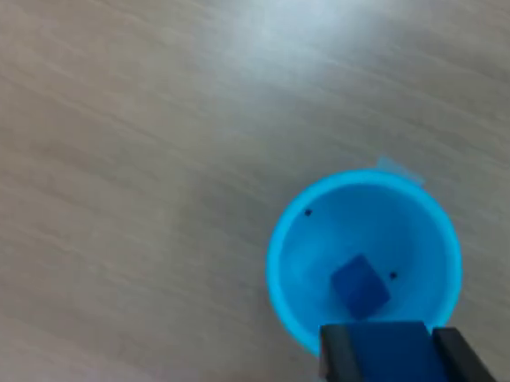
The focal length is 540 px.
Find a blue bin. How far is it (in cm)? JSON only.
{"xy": [372, 213], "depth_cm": 34.1}
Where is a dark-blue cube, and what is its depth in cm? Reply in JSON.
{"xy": [362, 291], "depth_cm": 32.6}
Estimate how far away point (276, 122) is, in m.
0.35
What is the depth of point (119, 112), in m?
0.35
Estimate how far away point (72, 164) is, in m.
0.35
